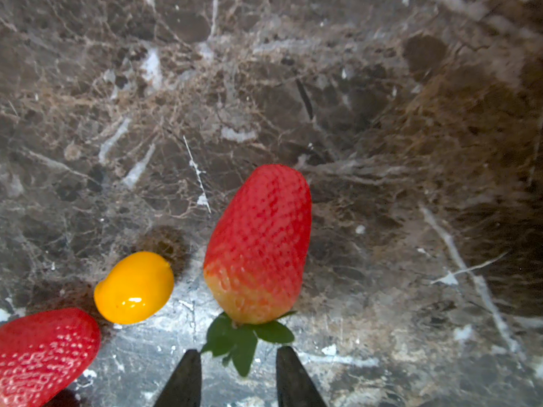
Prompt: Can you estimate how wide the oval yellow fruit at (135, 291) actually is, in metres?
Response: About 0.036 m.

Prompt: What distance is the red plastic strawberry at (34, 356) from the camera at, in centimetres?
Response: About 11.1 cm.

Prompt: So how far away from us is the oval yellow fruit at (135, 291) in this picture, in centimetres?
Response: About 10.6 cm.

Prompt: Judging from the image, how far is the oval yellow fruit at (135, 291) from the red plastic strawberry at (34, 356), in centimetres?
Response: About 5.5 cm.

